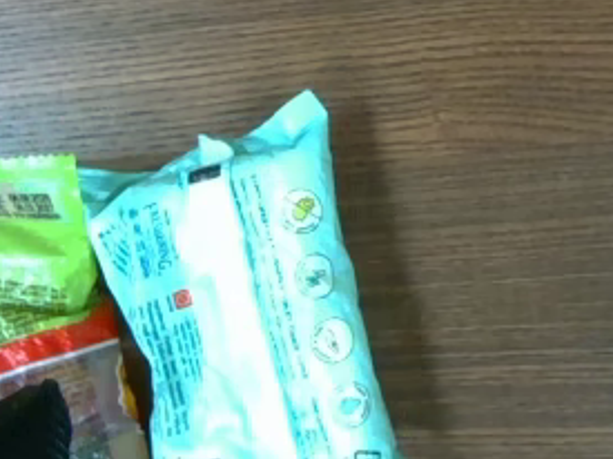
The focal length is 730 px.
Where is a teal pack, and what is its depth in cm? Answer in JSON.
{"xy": [215, 230], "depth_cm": 20.7}
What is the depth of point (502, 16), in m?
0.234
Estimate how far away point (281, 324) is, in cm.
20.5
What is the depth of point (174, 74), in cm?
23.7
